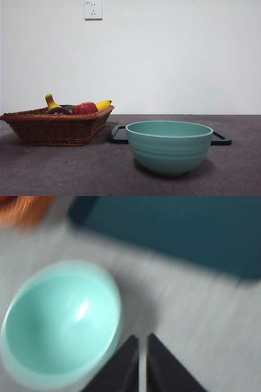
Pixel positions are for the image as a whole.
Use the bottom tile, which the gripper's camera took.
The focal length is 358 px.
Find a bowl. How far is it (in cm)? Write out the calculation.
Location: (60, 323)
Endpoints: (1, 325), (121, 325)
Apparent size = 121 - 1 = 120 px
Real size ≈ 12.0 cm
Distance from the camera = focal length * real size / apparent size = 358 * 12.0 / 120 = 35.8 cm
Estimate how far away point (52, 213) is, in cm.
49.4
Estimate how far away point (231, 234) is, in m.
0.403
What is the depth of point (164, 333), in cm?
36.9
